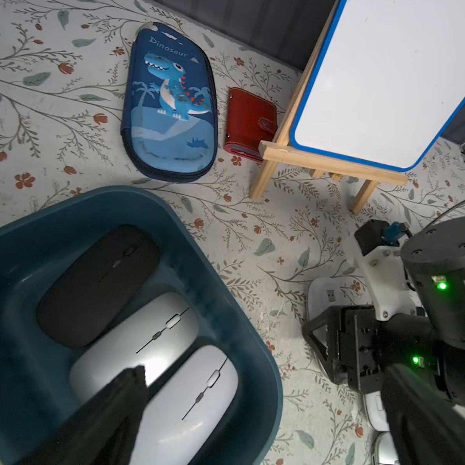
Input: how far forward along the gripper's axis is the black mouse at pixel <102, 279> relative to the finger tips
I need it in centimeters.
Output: Approximately 12.4 centimeters.
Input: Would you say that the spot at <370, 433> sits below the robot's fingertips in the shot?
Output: Yes.
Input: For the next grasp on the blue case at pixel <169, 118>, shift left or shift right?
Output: It's left for the blue case at pixel <169, 118>.
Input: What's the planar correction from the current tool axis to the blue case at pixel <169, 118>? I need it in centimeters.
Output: The alignment correction needed for the blue case at pixel <169, 118> in the gripper frame is 10.9 centimeters to the left and 6.1 centimeters up.
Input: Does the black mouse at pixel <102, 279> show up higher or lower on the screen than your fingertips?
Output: The black mouse at pixel <102, 279> is higher in the image.
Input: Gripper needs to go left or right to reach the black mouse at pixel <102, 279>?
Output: Should be left.
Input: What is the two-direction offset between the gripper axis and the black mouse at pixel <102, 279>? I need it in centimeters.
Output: It's 13.9 centimeters to the left and 5.0 centimeters down in the gripper's frame.
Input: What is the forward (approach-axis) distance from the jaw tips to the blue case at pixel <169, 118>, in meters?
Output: About 0.273 meters.
